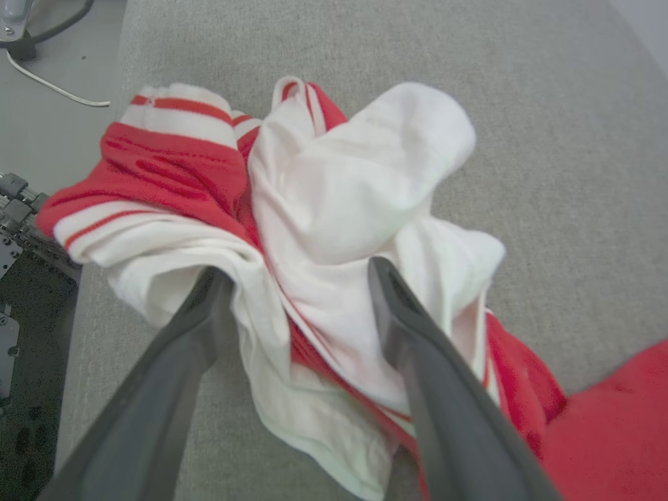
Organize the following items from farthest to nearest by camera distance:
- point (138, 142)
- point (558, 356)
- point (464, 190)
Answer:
point (464, 190) > point (558, 356) > point (138, 142)

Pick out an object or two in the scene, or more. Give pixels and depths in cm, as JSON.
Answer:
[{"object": "crumpled red-and-white jersey garment", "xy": [354, 175], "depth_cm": 10.6}]

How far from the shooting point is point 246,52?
21.1 centimetres

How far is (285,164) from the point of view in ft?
0.395

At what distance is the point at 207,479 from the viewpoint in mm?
126

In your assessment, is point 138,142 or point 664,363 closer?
point 138,142

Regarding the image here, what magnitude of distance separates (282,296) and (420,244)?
45 millimetres

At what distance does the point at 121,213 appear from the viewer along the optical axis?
0.092 m

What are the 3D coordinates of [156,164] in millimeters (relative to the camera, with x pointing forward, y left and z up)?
(98, 54, 26)

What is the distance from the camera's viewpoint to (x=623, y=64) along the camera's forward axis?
1.039 ft

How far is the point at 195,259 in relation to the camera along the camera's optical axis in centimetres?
9.2

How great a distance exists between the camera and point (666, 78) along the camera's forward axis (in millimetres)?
348

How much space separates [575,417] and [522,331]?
39mm

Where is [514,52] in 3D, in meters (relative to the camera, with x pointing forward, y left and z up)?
(0.263, -0.135, 0.149)

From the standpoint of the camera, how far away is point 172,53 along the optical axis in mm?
205

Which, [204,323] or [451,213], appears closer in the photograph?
[204,323]

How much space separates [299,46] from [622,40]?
0.339 meters

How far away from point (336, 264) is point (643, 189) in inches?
9.63
